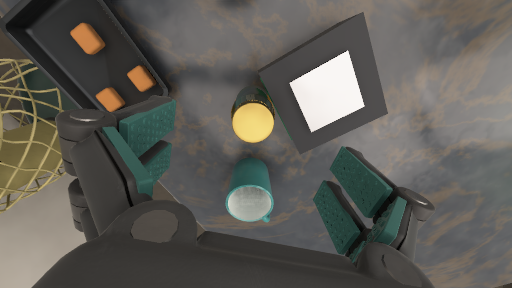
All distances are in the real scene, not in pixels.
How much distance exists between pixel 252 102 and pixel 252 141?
0.157 feet

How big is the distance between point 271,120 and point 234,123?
44 millimetres

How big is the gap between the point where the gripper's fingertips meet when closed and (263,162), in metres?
0.252

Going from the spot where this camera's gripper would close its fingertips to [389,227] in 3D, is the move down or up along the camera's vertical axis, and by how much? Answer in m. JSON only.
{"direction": "down", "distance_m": 0.018}

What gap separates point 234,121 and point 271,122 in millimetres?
44

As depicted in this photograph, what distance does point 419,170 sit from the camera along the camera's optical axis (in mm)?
393

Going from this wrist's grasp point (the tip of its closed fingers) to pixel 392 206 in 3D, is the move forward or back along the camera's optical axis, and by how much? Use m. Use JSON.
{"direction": "back", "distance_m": 0.055}

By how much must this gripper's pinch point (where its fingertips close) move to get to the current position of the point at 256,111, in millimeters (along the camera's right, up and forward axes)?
(2, 47, 82)

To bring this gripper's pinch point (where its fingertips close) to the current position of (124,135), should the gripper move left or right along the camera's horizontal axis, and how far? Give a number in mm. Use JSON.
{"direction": "left", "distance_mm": 51}

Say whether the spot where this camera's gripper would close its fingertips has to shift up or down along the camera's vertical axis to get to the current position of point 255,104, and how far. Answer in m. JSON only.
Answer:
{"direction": "up", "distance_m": 0.054}

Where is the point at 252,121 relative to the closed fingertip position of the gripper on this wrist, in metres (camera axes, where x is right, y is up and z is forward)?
(-0.003, 0.036, 0.087)

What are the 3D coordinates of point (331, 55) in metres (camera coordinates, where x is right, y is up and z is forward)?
(0.097, 0.113, 0.232)

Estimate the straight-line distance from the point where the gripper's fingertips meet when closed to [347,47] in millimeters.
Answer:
202

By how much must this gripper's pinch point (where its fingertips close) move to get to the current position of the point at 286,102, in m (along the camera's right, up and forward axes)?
(0.045, 0.068, 0.128)

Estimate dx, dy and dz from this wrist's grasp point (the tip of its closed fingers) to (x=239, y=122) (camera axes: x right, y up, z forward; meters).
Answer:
(-0.018, 0.034, 0.087)

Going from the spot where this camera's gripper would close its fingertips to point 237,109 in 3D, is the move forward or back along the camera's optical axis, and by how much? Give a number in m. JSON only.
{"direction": "forward", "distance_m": 0.081}

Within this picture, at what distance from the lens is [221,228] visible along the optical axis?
1.503 feet

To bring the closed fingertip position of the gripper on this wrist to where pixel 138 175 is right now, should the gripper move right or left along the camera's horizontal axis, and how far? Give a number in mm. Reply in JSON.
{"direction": "left", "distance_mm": 29}

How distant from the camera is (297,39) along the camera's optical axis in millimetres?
285

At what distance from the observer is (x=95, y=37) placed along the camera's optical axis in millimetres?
265
